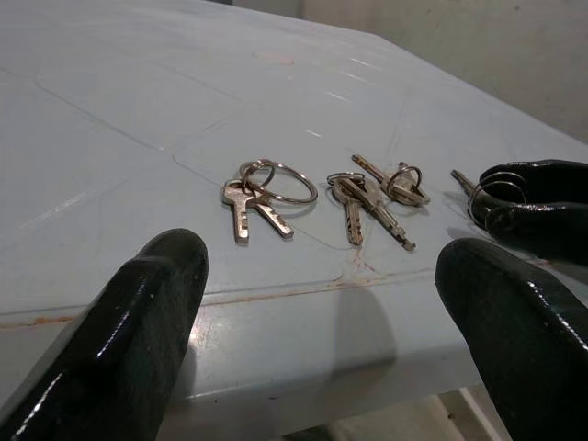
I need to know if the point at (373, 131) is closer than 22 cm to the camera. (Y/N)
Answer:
N.
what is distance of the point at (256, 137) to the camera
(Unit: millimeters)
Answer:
245 mm.
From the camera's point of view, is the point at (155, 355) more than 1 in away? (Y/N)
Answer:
Y.
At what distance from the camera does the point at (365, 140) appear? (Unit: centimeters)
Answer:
28.7 cm.
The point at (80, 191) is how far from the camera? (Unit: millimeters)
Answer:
160 mm.
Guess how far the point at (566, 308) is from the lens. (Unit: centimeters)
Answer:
6.6 cm.
